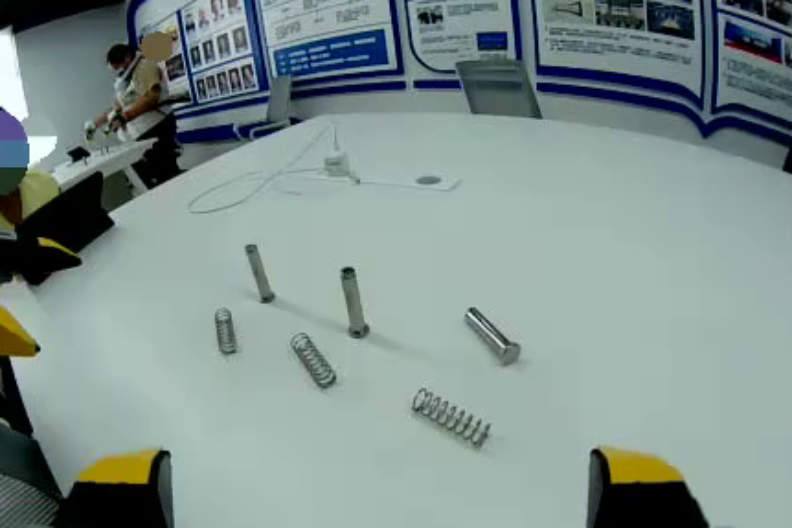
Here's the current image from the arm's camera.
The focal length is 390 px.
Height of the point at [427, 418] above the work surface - 0.0 centimetres
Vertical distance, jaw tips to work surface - 8.3 centimetres
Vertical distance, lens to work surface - 20.2 centimetres
